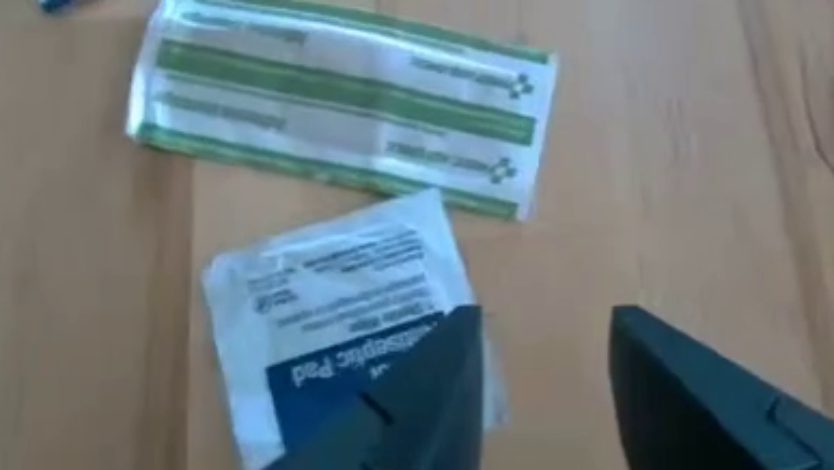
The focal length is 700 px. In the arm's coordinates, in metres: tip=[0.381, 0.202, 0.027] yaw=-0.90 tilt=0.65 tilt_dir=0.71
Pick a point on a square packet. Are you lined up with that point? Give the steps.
Square packet: at (326, 330)
Spot straight below the gripper: (547, 352)
Error right in the image ≈ -0.045 m
Error up in the image ≈ 0.004 m
Image right, in the arm's axes = (cos(yaw), sin(yaw)) = (cos(-0.90), sin(-0.90)) = (0.622, -0.783)
Image up, in the arm's axes = (-sin(yaw), cos(yaw)) = (0.783, 0.622)
Move = error right * image right + error up * image up = -0.045 * (0.622, -0.783) + 0.004 * (0.783, 0.622) = (-0.025, 0.038) m
Target = tip + move = (0.381, 0.202) + (-0.025, 0.038) = (0.356, 0.240) m
Length of the move = sqrt((-0.025)^2 + 0.038^2) = 0.045 m
Lined up (within 0.02 m)? 0.045 >= 0.02, so no
